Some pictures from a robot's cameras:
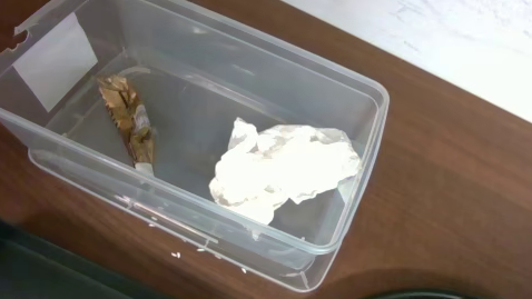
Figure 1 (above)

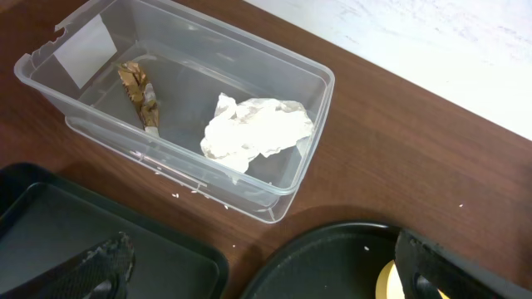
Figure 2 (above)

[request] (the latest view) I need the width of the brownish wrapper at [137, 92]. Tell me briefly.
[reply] Somewhere near 4 cm.
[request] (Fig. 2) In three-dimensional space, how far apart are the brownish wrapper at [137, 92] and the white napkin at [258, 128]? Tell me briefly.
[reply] Roughly 18 cm.
